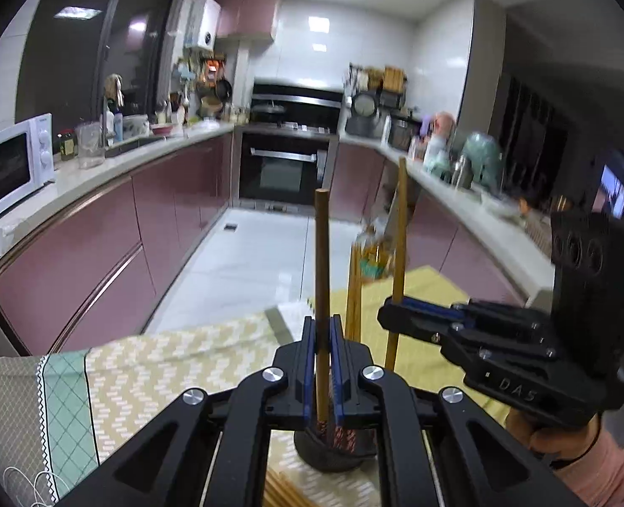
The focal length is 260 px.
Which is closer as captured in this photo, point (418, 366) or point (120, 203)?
point (418, 366)

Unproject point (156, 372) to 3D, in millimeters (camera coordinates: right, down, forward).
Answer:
(-189, 143, 248)

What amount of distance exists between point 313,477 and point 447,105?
1.982 metres

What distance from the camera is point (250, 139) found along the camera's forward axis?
6.697ft

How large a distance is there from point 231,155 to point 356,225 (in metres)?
1.309

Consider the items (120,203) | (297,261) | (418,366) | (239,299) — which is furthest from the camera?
(297,261)

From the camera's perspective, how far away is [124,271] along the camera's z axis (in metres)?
0.861

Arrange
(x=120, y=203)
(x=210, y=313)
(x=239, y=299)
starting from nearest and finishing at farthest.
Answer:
(x=120, y=203)
(x=210, y=313)
(x=239, y=299)

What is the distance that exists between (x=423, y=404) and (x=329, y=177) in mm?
2240

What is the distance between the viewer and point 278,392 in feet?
0.244

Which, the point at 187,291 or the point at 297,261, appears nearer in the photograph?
the point at 187,291

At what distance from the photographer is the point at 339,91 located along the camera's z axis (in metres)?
2.178

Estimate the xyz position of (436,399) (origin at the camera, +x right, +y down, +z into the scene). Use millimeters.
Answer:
(40, 47, 66)

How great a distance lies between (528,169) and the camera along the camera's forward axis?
97.59 inches

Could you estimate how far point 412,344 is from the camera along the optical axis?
0.358 metres

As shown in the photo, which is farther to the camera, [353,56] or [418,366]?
[353,56]

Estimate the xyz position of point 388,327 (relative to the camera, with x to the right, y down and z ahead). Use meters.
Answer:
(0.048, 0.046, 0.153)

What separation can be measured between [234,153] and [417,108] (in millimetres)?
1553

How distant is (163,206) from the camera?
1143 millimetres

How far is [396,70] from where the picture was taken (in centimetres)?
203.0

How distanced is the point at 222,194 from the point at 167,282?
3.429 feet

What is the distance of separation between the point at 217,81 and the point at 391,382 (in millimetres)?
2815

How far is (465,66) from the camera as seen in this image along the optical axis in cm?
109.6
